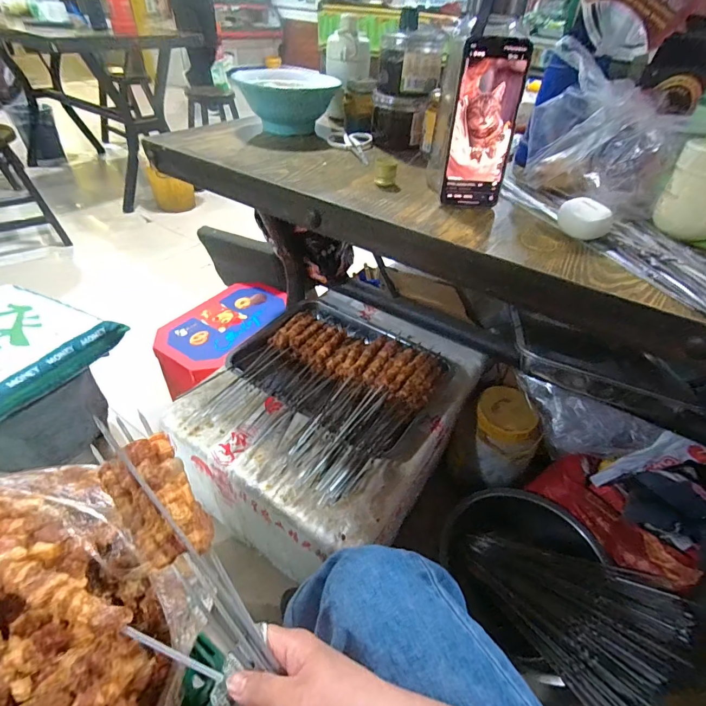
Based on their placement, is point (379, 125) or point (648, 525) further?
point (648, 525)

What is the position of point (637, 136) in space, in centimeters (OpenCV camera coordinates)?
(32.4, -24.6, 45.5)

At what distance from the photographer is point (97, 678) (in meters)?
0.36

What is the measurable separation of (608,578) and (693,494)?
0.22 metres

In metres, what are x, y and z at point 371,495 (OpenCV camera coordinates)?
(0.028, 0.219, 0.616)

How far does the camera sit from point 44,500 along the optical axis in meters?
0.40

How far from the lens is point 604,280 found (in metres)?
0.39

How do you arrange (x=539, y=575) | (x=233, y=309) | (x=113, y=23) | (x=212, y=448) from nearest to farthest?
1. (x=212, y=448)
2. (x=539, y=575)
3. (x=233, y=309)
4. (x=113, y=23)

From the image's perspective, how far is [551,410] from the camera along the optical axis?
0.81 m

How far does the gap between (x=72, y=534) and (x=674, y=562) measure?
935mm

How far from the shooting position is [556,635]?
2.205 feet

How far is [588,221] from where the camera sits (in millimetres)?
433

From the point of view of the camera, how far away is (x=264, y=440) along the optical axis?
2.216 feet

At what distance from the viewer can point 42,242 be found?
5.196 feet

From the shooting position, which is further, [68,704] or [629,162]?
[629,162]

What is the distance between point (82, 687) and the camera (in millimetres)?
346

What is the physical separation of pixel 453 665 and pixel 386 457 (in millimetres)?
328

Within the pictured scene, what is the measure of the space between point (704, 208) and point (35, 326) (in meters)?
1.07

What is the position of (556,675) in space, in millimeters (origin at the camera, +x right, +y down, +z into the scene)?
(321, 509, 631)

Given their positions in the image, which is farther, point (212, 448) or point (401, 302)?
point (401, 302)

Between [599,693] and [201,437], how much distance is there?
727 mm

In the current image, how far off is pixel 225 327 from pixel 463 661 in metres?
0.84

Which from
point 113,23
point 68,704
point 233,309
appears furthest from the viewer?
point 113,23
